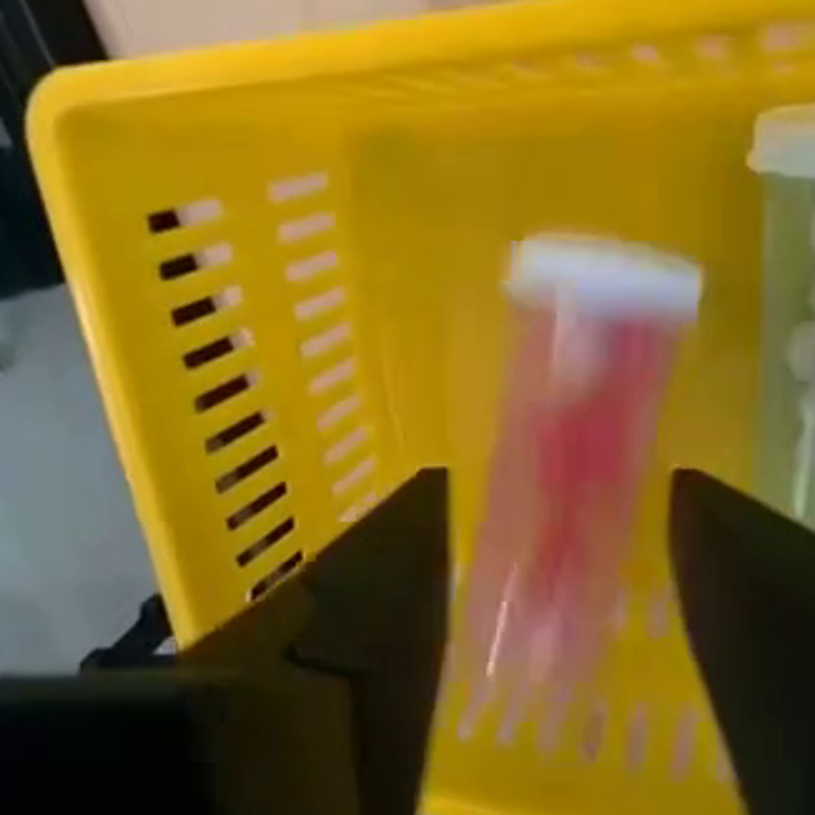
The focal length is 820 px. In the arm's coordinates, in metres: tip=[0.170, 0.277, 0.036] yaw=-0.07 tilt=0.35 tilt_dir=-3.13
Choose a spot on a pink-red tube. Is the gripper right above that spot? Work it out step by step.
Pink-red tube: at (557, 462)
Spot straight below the gripper: (597, 461)
Offset right in the image: about -0.006 m
Offset up in the image: about -0.001 m
Image right, in the arm's axes = (cos(yaw), sin(yaw)) = (cos(-0.07), sin(-0.07)) = (0.998, -0.070)
Image up, in the arm's axes = (-sin(yaw), cos(yaw)) = (0.070, 0.998)
Move = offset right * image right + offset up * image up = -0.006 * (0.998, -0.070) + (-0.001) * (0.070, 0.998) = (-0.006, -0.001) m
New position = tip + move = (0.170, 0.277) + (-0.006, -0.001) = (0.164, 0.276) m
Length of the move = sqrt((-0.006)^2 + (-0.001)^2) = 0.006 m
Lined up (within 0.02 m)? 0.006 < 0.02, so yes
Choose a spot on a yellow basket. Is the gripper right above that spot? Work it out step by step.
Yellow basket: at (196, 297)
Spot straight below the gripper: (597, 461)
Offset right in the image: about -0.061 m
Offset up in the image: about 0.022 m
Image right, in the arm's axes = (cos(yaw), sin(yaw)) = (cos(-0.07), sin(-0.07)) = (0.998, -0.070)
Image up, in the arm's axes = (-sin(yaw), cos(yaw)) = (0.070, 0.998)
Move = offset right * image right + offset up * image up = -0.061 * (0.998, -0.070) + 0.022 * (0.070, 0.998) = (-0.059, 0.026) m
New position = tip + move = (0.170, 0.277) + (-0.059, 0.026) = (0.111, 0.303) m
Length of the move = sqrt((-0.059)^2 + 0.026^2) = 0.064 m
Lined up (within 0.02 m)? 0.064 >= 0.02, so no
